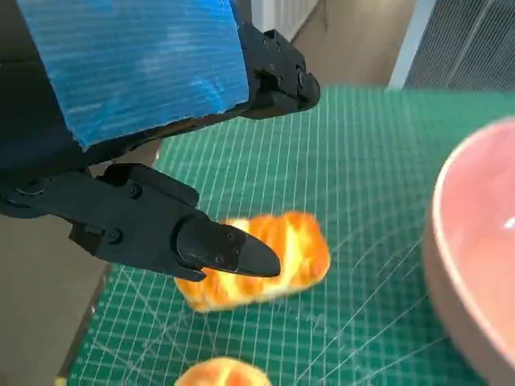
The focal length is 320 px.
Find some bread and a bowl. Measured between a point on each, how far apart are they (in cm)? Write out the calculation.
Bread: at (219, 371), depth ≈ 18.3 cm
Bowl: at (469, 235), depth ≈ 25.5 cm
Offset in the image plane ≈ 20.8 cm
Depth offset = 25.5 - 18.3 = 7.2 cm
Straight-line distance = √(offset in the image plane² + depth offset²) = √(20.8² + 7.2²) = 22.0 cm
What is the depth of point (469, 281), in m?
0.240
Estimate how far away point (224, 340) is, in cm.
22.9
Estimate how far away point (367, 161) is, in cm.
32.0
